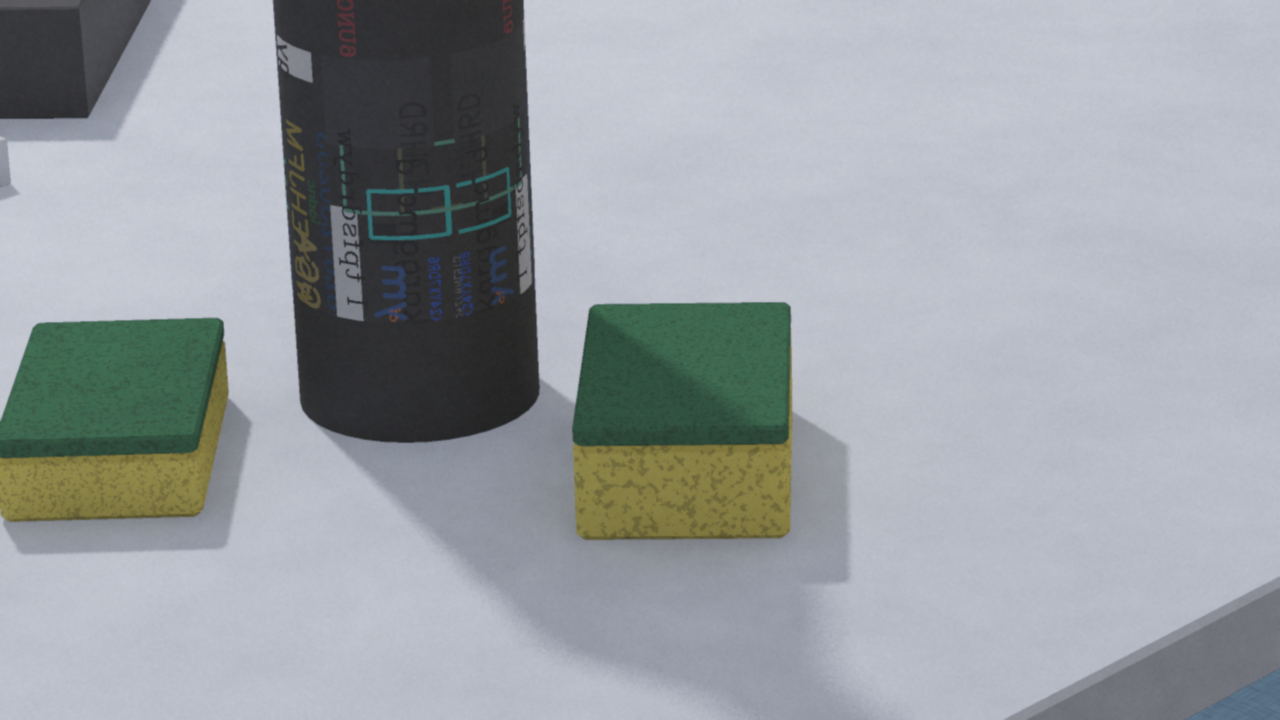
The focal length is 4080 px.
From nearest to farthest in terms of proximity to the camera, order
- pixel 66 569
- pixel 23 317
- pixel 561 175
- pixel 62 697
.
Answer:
pixel 62 697 < pixel 66 569 < pixel 23 317 < pixel 561 175

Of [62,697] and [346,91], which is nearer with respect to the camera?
[62,697]

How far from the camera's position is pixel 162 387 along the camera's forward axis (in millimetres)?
1232

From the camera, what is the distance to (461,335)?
4.087 feet

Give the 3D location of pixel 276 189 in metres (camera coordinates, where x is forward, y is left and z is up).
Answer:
(1.465, 0.131, 0.061)

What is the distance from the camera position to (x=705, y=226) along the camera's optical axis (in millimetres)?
1419

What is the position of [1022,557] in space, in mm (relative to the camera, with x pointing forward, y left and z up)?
(1169, -110, -57)

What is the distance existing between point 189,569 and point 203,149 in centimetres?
35.8

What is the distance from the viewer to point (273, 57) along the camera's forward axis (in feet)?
5.257

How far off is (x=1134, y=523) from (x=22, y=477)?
0.327 metres

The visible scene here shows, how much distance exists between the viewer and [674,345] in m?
1.227

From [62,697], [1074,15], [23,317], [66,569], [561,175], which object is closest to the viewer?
[62,697]

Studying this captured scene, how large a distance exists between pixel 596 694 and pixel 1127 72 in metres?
0.536

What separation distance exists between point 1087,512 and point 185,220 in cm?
39.1

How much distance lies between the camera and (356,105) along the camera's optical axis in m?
1.215

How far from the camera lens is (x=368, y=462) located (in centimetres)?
124.4

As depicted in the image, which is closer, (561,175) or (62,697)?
(62,697)

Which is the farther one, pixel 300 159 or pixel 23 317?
pixel 23 317

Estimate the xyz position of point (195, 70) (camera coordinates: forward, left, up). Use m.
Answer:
(1.590, 0.173, 0.113)

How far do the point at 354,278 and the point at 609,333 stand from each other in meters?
0.079

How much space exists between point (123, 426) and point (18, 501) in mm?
38

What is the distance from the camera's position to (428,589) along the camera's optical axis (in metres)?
1.161

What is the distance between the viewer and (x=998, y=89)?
1542mm
